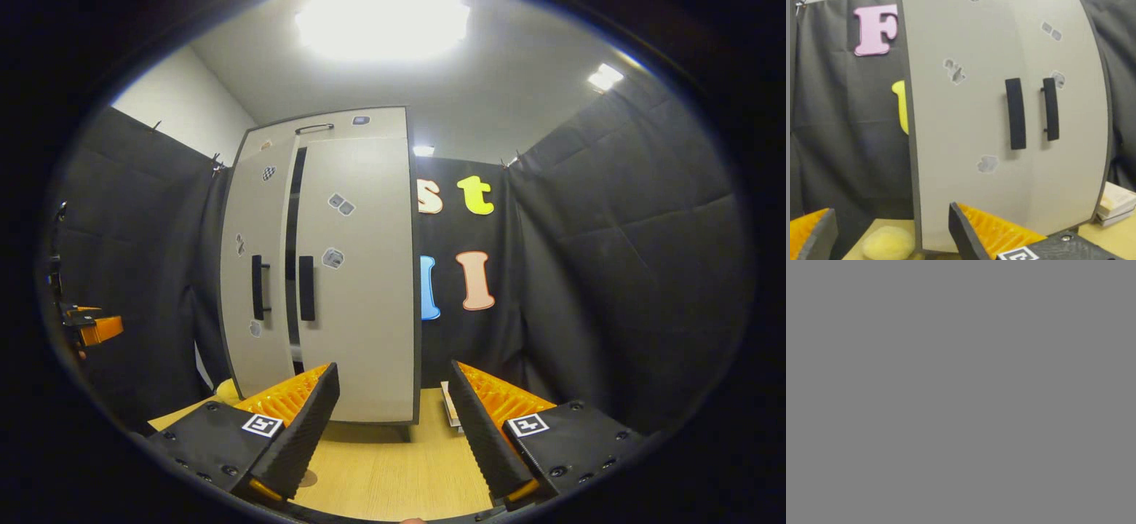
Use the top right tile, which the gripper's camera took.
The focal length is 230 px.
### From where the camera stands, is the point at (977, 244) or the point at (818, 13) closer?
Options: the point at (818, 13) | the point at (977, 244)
the point at (977, 244)

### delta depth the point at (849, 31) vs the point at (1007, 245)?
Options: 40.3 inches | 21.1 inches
21.1 inches

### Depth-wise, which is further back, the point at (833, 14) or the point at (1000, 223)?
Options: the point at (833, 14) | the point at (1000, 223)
the point at (833, 14)

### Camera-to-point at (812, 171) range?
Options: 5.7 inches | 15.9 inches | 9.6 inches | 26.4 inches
26.4 inches

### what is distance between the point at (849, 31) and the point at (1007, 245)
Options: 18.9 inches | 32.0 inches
32.0 inches

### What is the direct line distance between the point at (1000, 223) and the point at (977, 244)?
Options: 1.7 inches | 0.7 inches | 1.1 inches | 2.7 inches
1.1 inches

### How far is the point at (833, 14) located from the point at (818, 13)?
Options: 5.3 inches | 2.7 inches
2.7 inches

